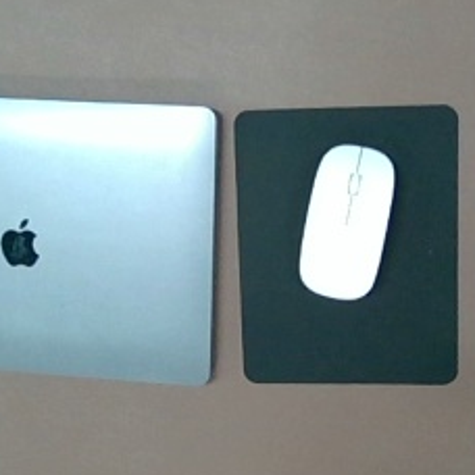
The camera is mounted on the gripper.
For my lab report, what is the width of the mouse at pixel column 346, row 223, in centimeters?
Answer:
5.7 centimeters wide.
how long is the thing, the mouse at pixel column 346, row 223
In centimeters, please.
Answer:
Probably 11.3 centimeters.
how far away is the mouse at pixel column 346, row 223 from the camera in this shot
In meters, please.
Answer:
Its depth is about 0.583 meters.
